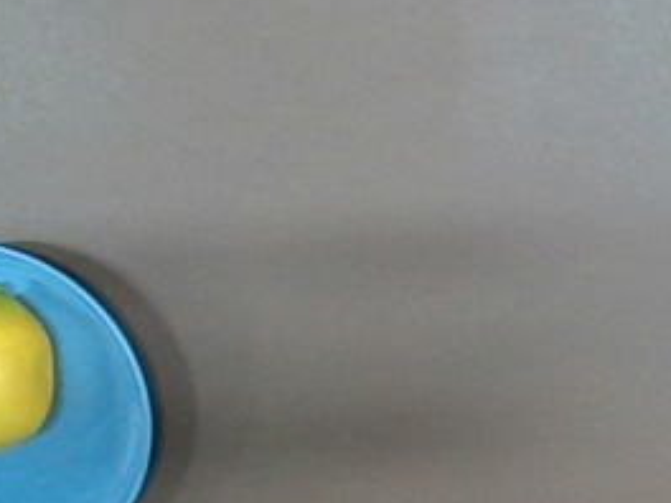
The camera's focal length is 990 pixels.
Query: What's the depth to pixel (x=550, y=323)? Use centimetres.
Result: about 54.3cm
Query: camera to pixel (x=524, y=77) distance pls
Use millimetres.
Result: about 530mm
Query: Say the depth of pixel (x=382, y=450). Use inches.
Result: about 22.7in
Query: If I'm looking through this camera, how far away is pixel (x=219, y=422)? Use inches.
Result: about 23.6in
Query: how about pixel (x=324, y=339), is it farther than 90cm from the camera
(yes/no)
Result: no
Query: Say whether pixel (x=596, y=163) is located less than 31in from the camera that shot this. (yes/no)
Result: yes
